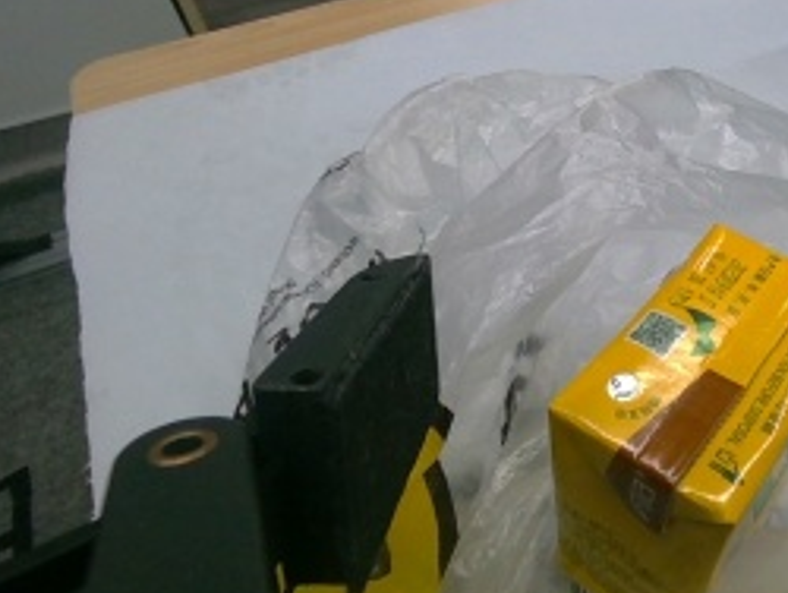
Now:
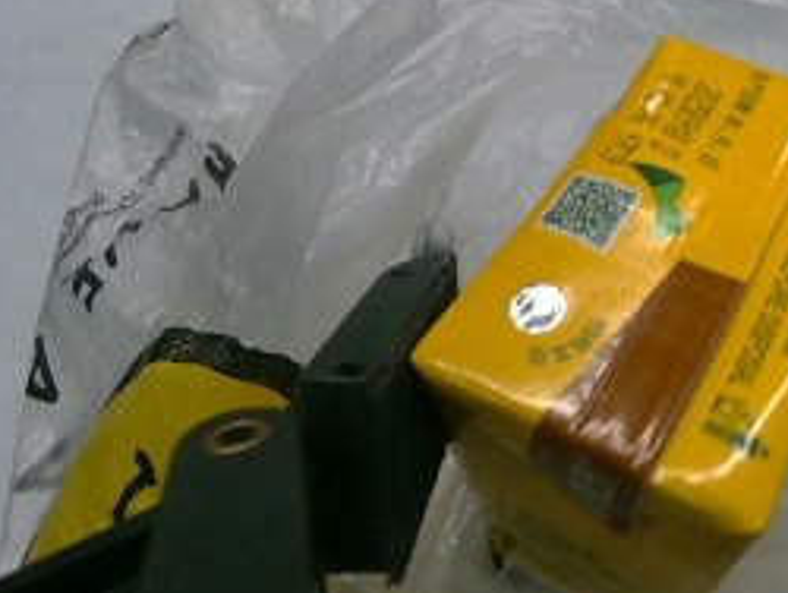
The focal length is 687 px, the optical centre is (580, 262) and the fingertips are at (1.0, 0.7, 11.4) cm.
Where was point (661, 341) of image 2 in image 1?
[691, 414]
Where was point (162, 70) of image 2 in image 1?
[346, 195]
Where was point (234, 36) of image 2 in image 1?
[399, 174]
